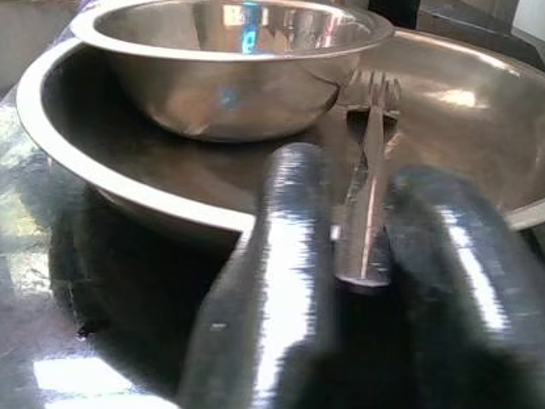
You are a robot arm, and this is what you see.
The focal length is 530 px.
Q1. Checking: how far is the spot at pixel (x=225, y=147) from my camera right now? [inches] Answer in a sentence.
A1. The spot at pixel (x=225, y=147) sits 8.3 inches from the camera.

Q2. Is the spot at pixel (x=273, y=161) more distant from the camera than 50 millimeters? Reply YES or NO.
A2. YES

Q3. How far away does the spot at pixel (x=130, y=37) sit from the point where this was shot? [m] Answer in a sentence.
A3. The spot at pixel (x=130, y=37) appears at a camera distance of 0.218 meters.

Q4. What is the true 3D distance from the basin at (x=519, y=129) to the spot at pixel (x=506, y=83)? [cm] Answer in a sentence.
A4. The vector from the basin at (x=519, y=129) to the spot at pixel (x=506, y=83) has a length of 2.6 centimeters.

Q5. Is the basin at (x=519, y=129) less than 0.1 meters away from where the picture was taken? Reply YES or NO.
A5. NO

